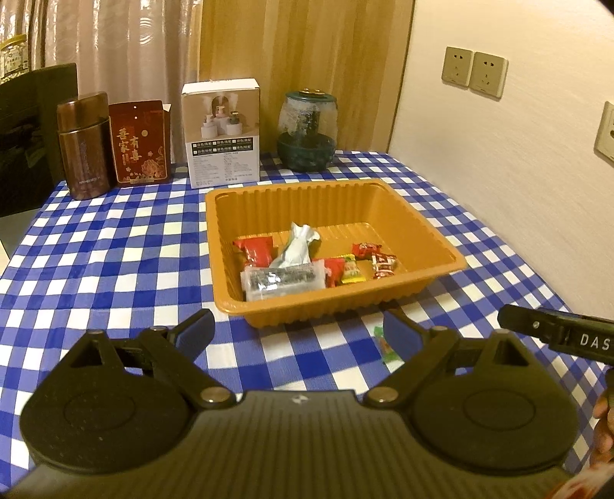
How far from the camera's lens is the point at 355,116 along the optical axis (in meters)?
0.67

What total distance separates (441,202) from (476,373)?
56.1 cm

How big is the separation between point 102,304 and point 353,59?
68.6cm

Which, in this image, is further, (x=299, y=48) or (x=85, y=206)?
(x=299, y=48)

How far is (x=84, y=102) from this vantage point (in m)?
0.35

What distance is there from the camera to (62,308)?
0.807ft

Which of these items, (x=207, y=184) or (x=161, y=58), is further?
(x=161, y=58)

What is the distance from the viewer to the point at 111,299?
27.6 cm

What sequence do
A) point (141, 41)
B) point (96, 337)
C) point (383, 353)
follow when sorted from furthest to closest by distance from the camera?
point (141, 41)
point (383, 353)
point (96, 337)

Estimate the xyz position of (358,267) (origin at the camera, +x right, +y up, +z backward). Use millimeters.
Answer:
(77, -33, -368)

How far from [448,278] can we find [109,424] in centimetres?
40.7

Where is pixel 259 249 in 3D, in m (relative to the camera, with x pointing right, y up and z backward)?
(-0.047, -0.008, -0.334)

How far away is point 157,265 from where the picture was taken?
334 millimetres

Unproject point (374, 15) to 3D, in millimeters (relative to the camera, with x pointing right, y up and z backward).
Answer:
(179, 542, -506)

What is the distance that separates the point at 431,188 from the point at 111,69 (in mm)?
1445

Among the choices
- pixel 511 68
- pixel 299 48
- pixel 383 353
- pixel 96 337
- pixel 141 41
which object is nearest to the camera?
pixel 96 337

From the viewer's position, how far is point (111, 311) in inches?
10.38

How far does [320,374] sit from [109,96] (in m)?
1.50

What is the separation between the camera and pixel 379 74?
611mm

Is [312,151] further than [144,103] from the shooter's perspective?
Yes

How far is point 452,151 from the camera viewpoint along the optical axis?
1.796ft

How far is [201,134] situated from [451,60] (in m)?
0.55

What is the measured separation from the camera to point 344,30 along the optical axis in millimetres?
517
